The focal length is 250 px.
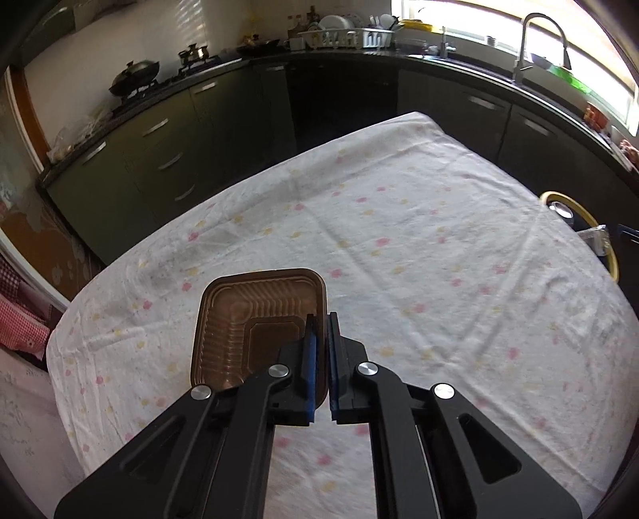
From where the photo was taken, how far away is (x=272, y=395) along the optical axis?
72 mm

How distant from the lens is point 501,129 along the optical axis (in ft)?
1.654

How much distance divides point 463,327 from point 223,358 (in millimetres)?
158

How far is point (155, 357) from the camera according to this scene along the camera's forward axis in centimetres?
15.1

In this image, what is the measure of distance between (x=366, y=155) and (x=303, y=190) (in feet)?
0.312

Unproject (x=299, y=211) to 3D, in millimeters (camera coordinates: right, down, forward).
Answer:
(-16, -49, 229)

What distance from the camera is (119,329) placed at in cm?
15.8

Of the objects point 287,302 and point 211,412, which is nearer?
point 211,412

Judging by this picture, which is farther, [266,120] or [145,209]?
[266,120]

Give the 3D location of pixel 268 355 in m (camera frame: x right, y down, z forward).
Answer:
(-0.026, 0.051, 0.126)

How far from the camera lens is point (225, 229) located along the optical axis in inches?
8.08

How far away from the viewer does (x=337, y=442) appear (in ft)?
0.376

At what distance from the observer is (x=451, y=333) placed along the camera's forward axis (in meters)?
0.146

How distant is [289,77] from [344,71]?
0.336m

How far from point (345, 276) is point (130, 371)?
193 millimetres

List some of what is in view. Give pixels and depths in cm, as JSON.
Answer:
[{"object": "flowered tablecloth", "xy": [399, 224], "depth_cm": 21.0}]

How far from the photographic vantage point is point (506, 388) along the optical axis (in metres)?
0.114

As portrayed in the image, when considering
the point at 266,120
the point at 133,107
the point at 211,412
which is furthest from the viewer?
the point at 266,120
